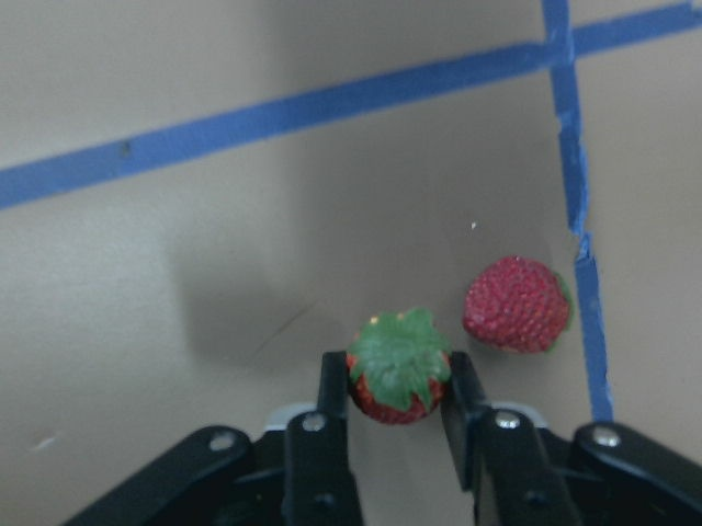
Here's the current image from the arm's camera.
Edge to edge, how wide is the strawberry at column 398, row 353? Answer: approx. 2.8 cm
From the camera, how far is the strawberry at column 398, row 353? Answer: approx. 14.1 cm
